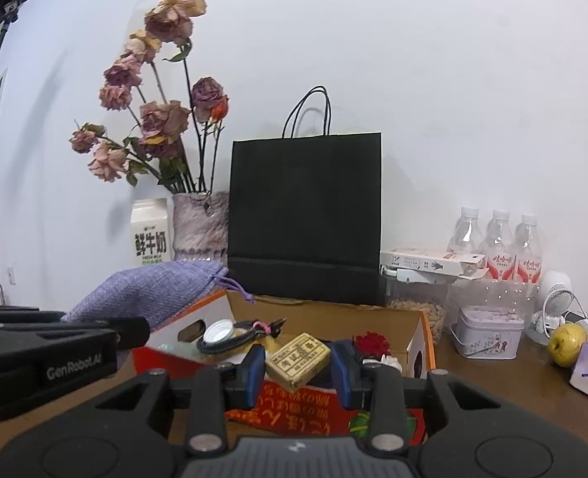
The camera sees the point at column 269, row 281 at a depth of 50.1 centimeters.
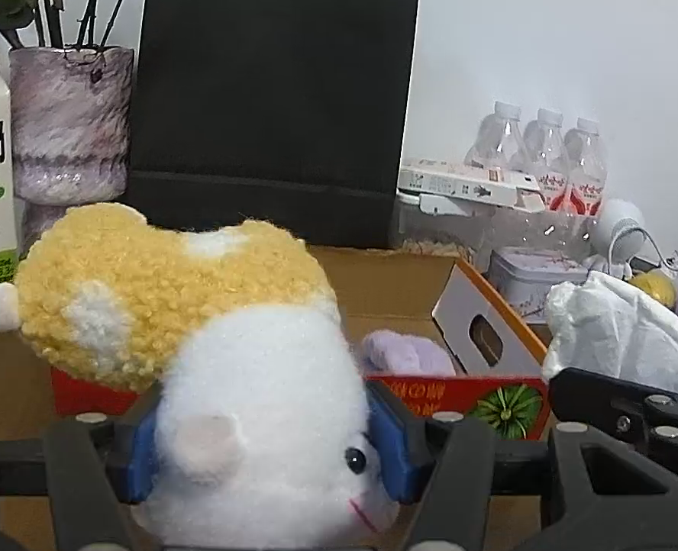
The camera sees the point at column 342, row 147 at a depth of 52.1 centimeters.
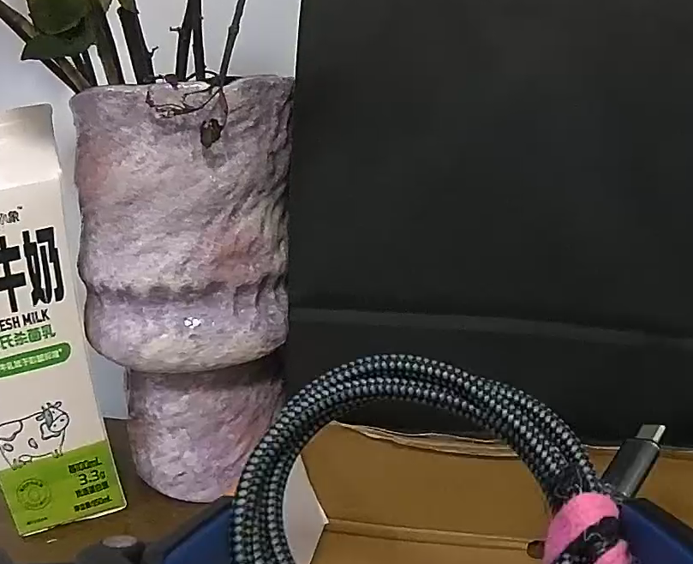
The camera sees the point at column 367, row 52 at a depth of 28.2 centimeters.
